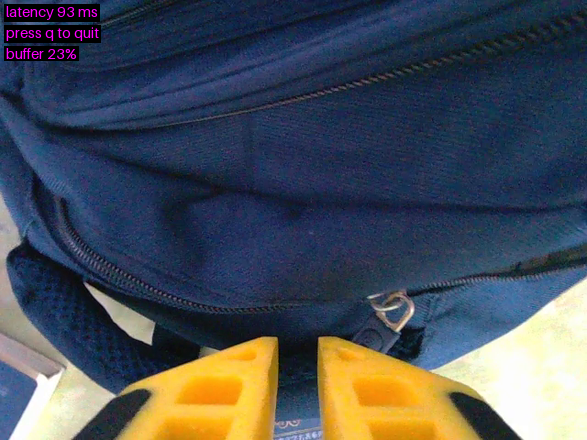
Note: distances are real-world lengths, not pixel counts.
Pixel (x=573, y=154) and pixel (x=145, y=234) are 0.108 metres apart.
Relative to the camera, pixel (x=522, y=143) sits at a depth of 0.078 metres.
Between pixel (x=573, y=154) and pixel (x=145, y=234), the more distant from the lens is pixel (x=145, y=234).
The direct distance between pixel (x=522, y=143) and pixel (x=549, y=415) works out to 0.185 metres.
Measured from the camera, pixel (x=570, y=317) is 0.197 metres away.
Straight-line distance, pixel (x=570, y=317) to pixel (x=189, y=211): 0.213 metres.
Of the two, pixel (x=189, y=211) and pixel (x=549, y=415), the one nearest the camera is pixel (x=189, y=211).
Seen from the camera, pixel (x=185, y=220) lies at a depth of 0.104 metres.
